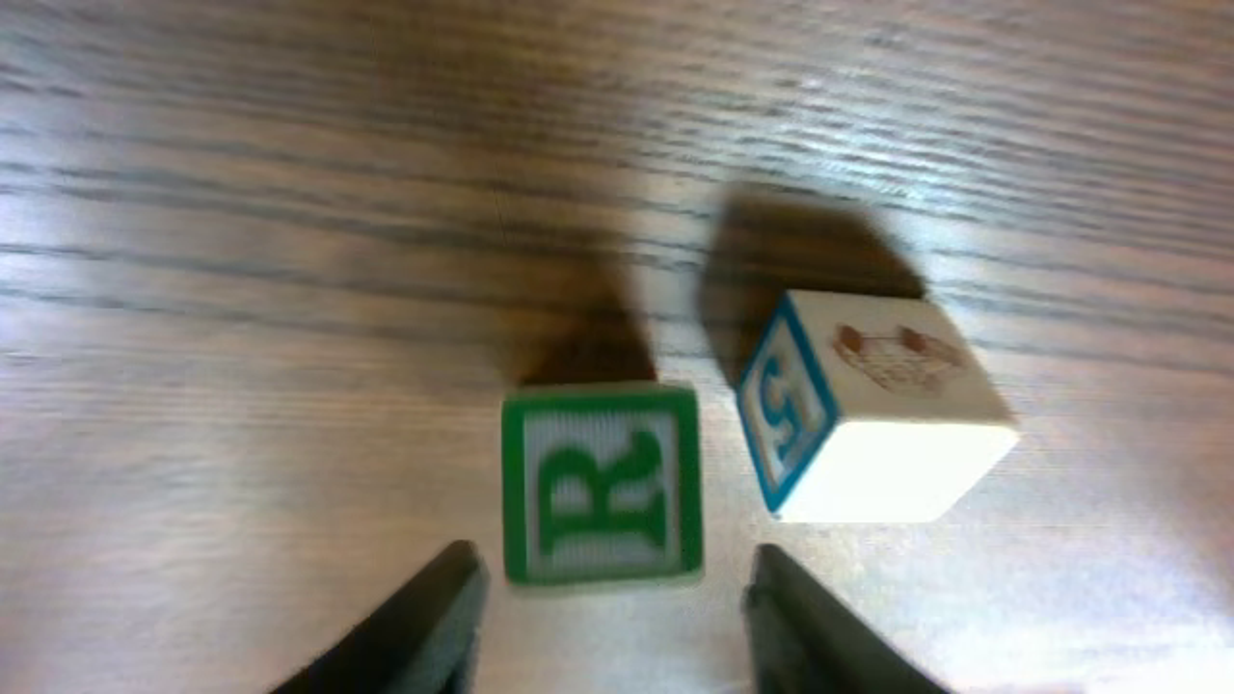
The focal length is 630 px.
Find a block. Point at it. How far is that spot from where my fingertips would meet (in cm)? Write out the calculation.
Where the fingertips would meet: at (610, 574), depth ≈ 9.5 cm
Block: at (876, 417), depth ≈ 8.8 cm
Forward = object depth − fingertip depth = 8.8 − 9.5 = -0.7 cm
Right of the fingertips ≈ 3.8 cm
Down from the fingertips ≈ -2.5 cm
Distance = √(forward² + right² + down²) = √((-0.7)² + 3.8² + (-2.5)²) = 4.6 cm
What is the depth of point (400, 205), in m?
0.090
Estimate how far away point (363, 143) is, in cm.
8.3
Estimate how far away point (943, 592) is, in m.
0.217
